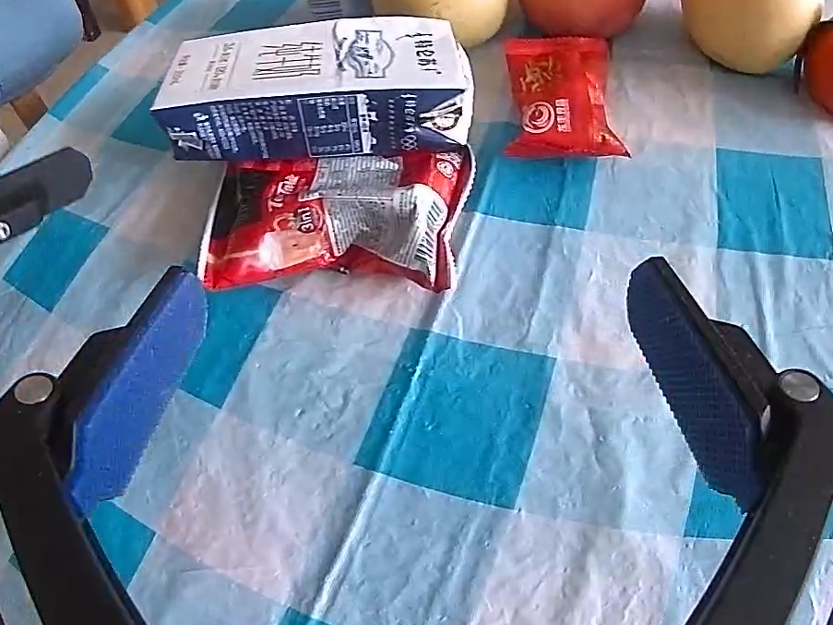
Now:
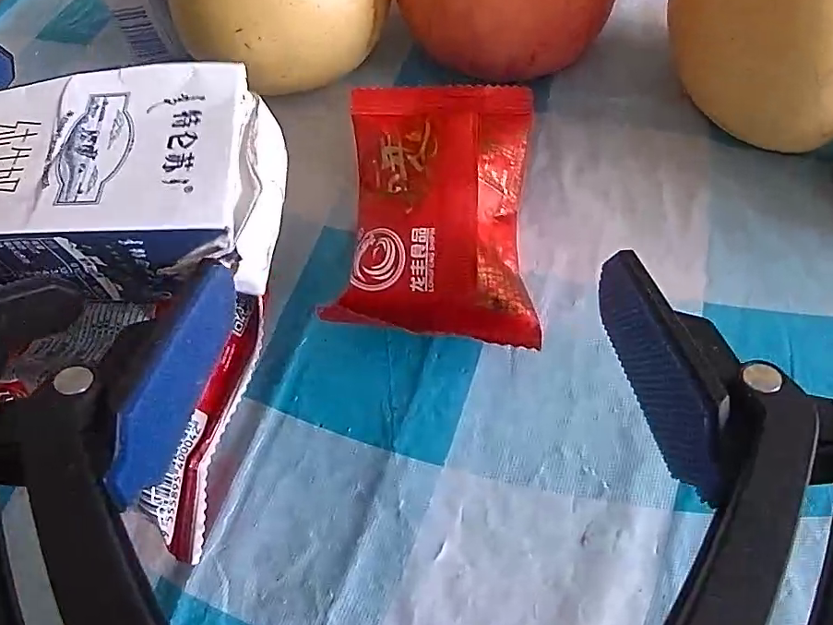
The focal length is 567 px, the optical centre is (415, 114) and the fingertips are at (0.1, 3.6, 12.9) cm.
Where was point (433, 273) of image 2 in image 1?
[570, 121]
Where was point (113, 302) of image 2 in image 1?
[361, 155]
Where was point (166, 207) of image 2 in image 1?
[428, 79]
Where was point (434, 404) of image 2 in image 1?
[574, 199]
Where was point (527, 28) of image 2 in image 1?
[600, 7]
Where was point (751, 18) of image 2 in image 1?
out of view
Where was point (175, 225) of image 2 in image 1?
[438, 86]
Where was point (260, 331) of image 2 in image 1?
[472, 163]
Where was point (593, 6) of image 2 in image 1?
out of view
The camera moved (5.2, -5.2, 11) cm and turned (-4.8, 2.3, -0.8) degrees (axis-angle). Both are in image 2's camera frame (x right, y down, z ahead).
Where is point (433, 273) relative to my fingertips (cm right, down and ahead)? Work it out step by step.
Same point in image 1: (570, 121)
Lens distortion: small
With the camera's turn undone = (570, 121) rotated by (4.8, -2.3, 0.8) degrees = (546, 76)
Parallax in y = 76 - 273 = -197 px
Pixels from centre = 76 - 114 = -38 px
Depth = (focal length * move down - pixels from centre * move ahead) / parallax = (567 * (-5.2) - (-38) * 11) / (-197) = (-2948.4 - (-418)) / (-197) = -2530.4 / (-197) = 12.8 cm
Right of the camera = (x - centre x) * depth / focal length = (433 - 415) * 12.8 / 567 = 0.4 cm
Down from the camera = (y - centre y) * depth / focal length = (273 - 114) * 12.8 / 567 = 3.6 cm
Offset = (right, down, depth) - fingertips = (0.4, 3.6, 12.8) - (0.1, 3.6, 12.9) = (0.3, 0.0, -0.1) cm
Between the fingers? yes
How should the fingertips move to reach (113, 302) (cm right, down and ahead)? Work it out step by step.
Same point in image 1: (361, 155)
Lens distortion: too large to triangulate
Estimated depth ~ 12.6 cm
Right of the camera ~ -7.8 cm
Down from the camera ~ 4.9 cm
Offset = (right, down, depth) - fingertips = (-7.8, 4.9, 12.6) - (0.1, 3.6, 12.9) = (-7.9, 1.3, -0.3) cm
Between the fingers? no
